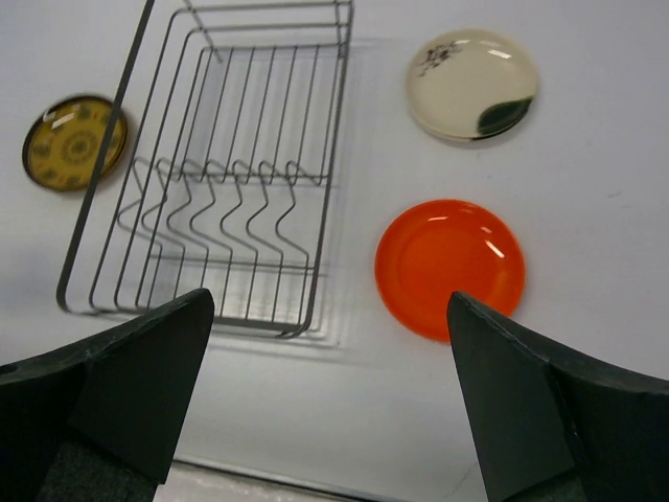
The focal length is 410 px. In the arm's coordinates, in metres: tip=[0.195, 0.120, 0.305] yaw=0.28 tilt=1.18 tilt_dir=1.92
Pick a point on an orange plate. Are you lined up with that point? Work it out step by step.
Orange plate: pixel (446, 246)
Spot straight below the gripper: (390, 349)
Offset right in the picture ~ 0.063 m
Offset up in the picture ~ 0.106 m
Picture right, in the arm's axes = (cos(yaw), sin(yaw)) = (cos(0.28), sin(0.28)) = (0.961, 0.276)
Picture up, in the arm's axes = (-sin(yaw), cos(yaw)) = (-0.276, 0.961)
Move = offset right * picture right + offset up * picture up = 0.063 * (0.961, 0.276) + 0.106 * (-0.276, 0.961) = (0.031, 0.119) m
Target = tip + move = (0.195, 0.120) + (0.031, 0.119) = (0.226, 0.239) m
Distance to move = sqrt(0.031**2 + 0.119**2) = 0.123 m
Lined up (within 0.02 m)? 0.123 >= 0.02, so no
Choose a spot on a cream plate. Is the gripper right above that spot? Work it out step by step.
Cream plate: pixel (473, 83)
Spot straight below the gripper: (390, 349)
Offset right in the picture ~ 0.109 m
Offset up in the picture ~ 0.310 m
Picture right, in the arm's axes = (cos(yaw), sin(yaw)) = (cos(0.28), sin(0.28)) = (0.961, 0.276)
Picture up, in the arm's axes = (-sin(yaw), cos(yaw)) = (-0.276, 0.961)
Move = offset right * picture right + offset up * picture up = 0.109 * (0.961, 0.276) + 0.310 * (-0.276, 0.961) = (0.019, 0.328) m
Target = tip + move = (0.195, 0.120) + (0.019, 0.328) = (0.214, 0.448) m
Distance to move = sqrt(0.019**2 + 0.328**2) = 0.329 m
Lined up (within 0.02 m)? 0.329 >= 0.02, so no
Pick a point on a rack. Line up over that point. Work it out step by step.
Rack: pixel (216, 208)
Spot straight below the gripper: (390, 349)
Offset right in the picture ~ -0.208 m
Offset up in the picture ~ 0.169 m
Picture right, in the arm's axes = (cos(yaw), sin(yaw)) = (cos(0.28), sin(0.28)) = (0.961, 0.276)
Picture up, in the arm's axes = (-sin(yaw), cos(yaw)) = (-0.276, 0.961)
Move = offset right * picture right + offset up * picture up = -0.208 * (0.961, 0.276) + 0.169 * (-0.276, 0.961) = (-0.247, 0.105) m
Target = tip + move = (0.195, 0.120) + (-0.247, 0.105) = (-0.052, 0.225) m
Distance to move = sqrt((-0.247)**2 + 0.105**2) = 0.268 m
Lined up before the move (within 0.02 m)? 0.268 >= 0.02, so no
